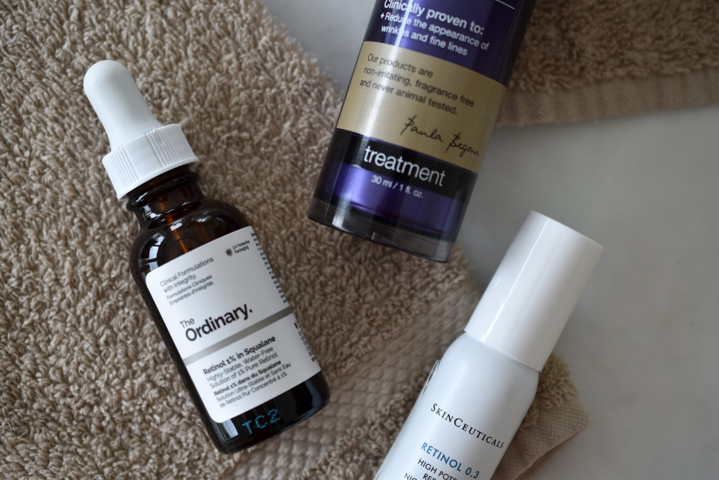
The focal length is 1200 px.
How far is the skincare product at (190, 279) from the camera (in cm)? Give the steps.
Endpoints: (101, 60), (278, 432)
True size: about 10.5 cm
Apparent size = sqrt((278 - 101)^2 + (432 - 60)^2) = 412 px
Depth = focal length * true size / apparent size = 1200 * 10.5 / 412 = 30.6 cm
